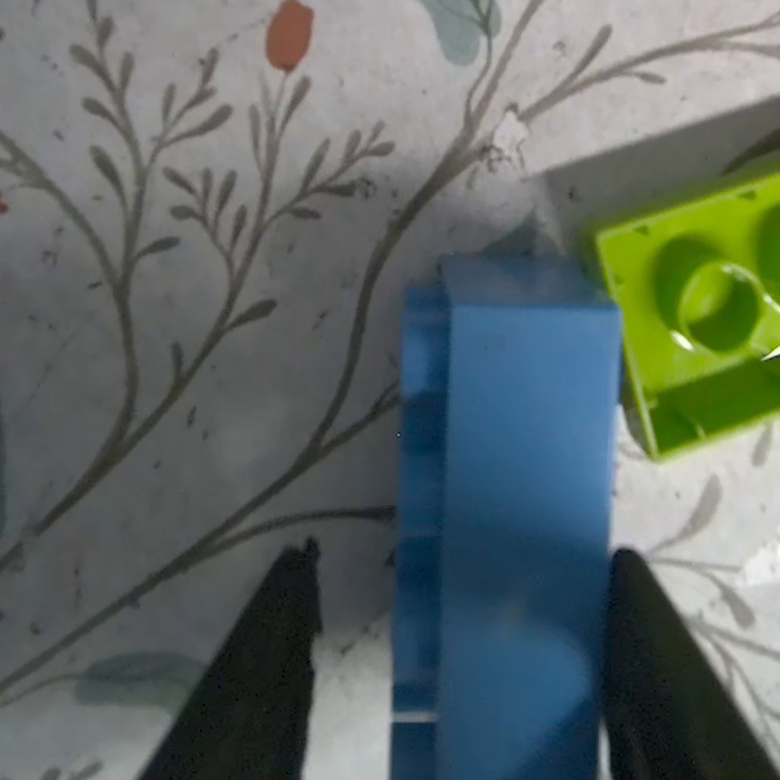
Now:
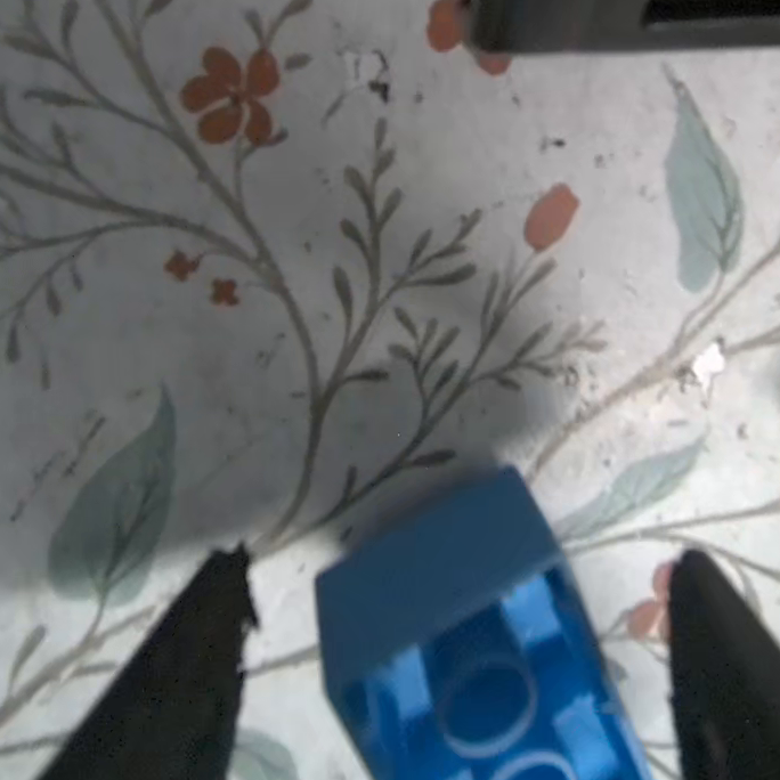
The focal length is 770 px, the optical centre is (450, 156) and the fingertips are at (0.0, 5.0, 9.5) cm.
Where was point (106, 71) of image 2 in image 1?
out of view
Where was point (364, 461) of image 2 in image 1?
[184, 334]
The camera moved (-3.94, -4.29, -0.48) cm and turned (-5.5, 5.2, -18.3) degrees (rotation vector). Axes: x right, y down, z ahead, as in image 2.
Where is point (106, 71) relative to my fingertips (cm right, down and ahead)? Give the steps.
Match in image 1: out of view, so can't triangulate
Depth ≈ 9.7 cm
Right of the camera = (x - centre x) * depth / focal length = (106 - 450) * 9.7 / 770 = -4.3 cm
Down from the camera = (y - centre y) * depth / focal length = (71 - 156) * 9.7 / 770 = -1.1 cm
Offset = (right, down, depth) - fingertips = (-4.3, -1.1, 9.7) - (0.0, 5.0, 9.5) = (-4.3, -6.1, 0.2) cm
Between the fingers? no
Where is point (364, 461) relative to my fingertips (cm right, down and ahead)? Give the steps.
Match in image 1: (184, 334)
Lens distortion: small
With the camera's turn undone = (184, 334) rotated by (5.5, -5.2, 18.3) degrees = (75, 159)
Disparity in y = 159 - 461 = -302 px
Pixels from centre = 159 - 156 = 3 px
Depth = (focal length * move down - pixels from centre * move ahead) / disparity = (770 * (-4.29) - 3 * (-0.48)) / (-302) = (-3303.3 - (-1.44)) / (-302) = -3301.86 / (-302) = 10.9 cm
Right of the camera ≈ -1.2 cm
Down from the camera ≈ 4.0 cm
Offset = (right, down, depth) - fingertips = (-1.2, 4.0, 10.9) - (0.0, 5.0, 9.5) = (-1.2, -1.0, 1.4) cm
Between the fingers? no
